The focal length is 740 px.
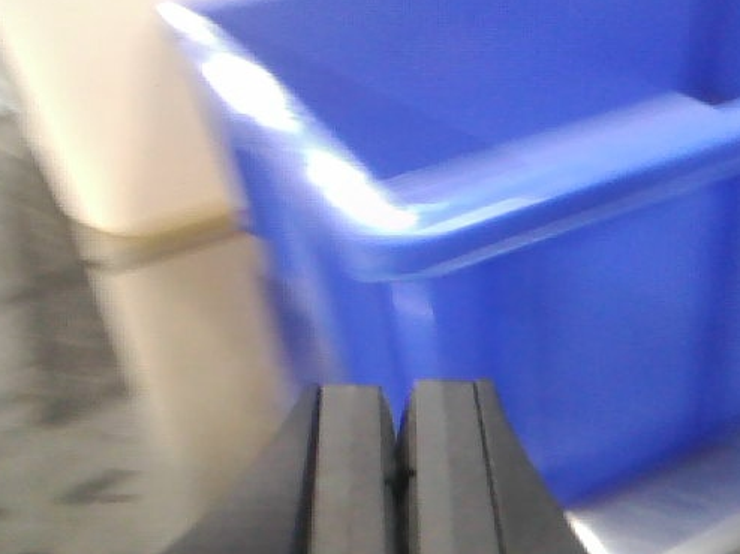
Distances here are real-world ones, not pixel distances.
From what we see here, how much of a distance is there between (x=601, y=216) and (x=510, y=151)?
0.392 meters

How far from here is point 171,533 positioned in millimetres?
338

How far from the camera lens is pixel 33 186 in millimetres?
684

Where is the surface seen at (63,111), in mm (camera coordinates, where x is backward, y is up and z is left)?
(-513, 114, 209)

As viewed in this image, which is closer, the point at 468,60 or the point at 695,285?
the point at 695,285

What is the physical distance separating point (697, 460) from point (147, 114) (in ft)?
1.346

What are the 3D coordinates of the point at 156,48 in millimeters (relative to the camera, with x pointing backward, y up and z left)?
(-505, 156, 145)

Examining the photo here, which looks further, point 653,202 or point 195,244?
point 195,244

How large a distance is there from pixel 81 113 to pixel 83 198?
72 mm

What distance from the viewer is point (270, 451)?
102 mm

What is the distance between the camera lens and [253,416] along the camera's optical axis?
15.40 inches

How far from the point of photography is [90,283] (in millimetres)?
524

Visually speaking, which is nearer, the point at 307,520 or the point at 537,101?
the point at 307,520

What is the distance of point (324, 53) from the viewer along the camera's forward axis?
1.675ft

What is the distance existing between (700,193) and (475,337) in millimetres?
94

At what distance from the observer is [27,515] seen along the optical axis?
1.171 feet

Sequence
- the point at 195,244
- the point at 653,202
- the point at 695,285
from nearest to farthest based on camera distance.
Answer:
the point at 653,202 → the point at 695,285 → the point at 195,244

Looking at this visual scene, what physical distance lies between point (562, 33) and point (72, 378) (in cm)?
43.0

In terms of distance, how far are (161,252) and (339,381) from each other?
254 mm

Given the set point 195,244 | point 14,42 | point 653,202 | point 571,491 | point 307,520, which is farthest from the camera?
point 195,244

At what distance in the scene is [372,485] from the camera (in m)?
0.091

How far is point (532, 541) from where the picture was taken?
81 millimetres

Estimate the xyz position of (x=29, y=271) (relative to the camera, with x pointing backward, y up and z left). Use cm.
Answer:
(-55.0, 0.4, 24.7)
